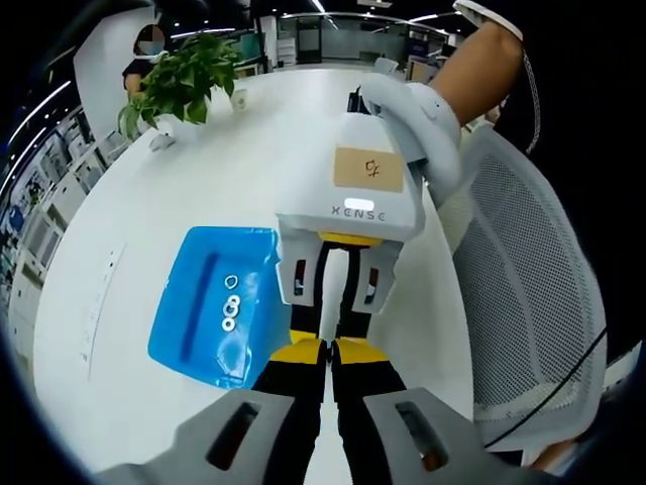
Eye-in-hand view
[INFO] the spot at 240,147 depth from viewpoint: 17.4 inches.
[INFO] the spot at 431,235 camera depth: 11.4 inches.
[INFO] the tray @ 187,318 z distance from camera: 8.1 inches.
[INFO] the spot at 462,290 range from camera: 11.9 inches.
[INFO] camera depth of the spot at 490,360: 7.8 inches.
[INFO] nearest pick (the spot at 219,102, the spot at 338,213): The spot at 338,213.
[INFO] viewer distance to the spot at 504,182: 8.7 inches.
